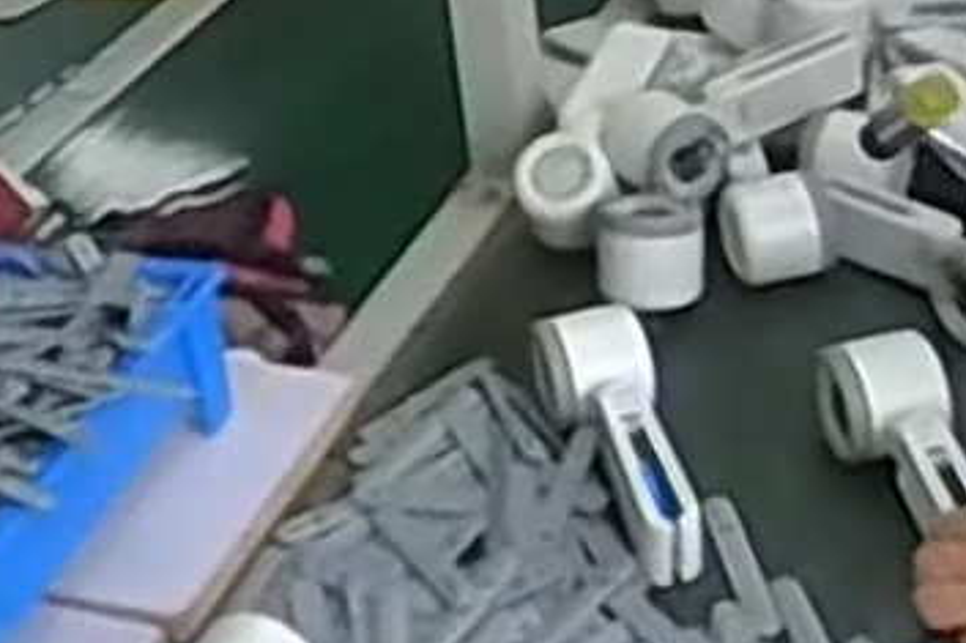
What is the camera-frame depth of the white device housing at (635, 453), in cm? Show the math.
Edges: (576, 309), (662, 589)
Actual size across the line of sight: about 14.7 cm
Size in pixels = sqrt((662 - 576)^2 + (589 - 309)^2) = 293 px
Focal length: about 2020 px
Distance = focal length * actual size / size in pixels = 2020 * 14.7 / 293 = 101.3 cm
